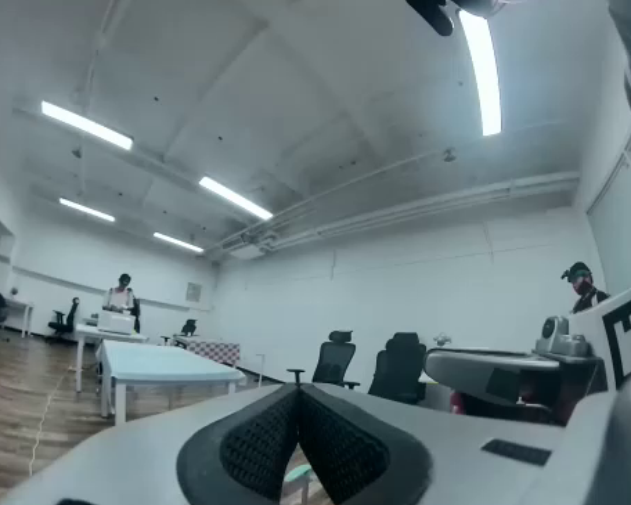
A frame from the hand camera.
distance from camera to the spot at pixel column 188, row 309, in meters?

Close to 5.341m.

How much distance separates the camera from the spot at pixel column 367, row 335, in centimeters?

Somewhere near 300.9cm.

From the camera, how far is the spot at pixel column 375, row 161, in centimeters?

Depth: 338.9cm.

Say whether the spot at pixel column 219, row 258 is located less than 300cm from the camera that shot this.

Nope

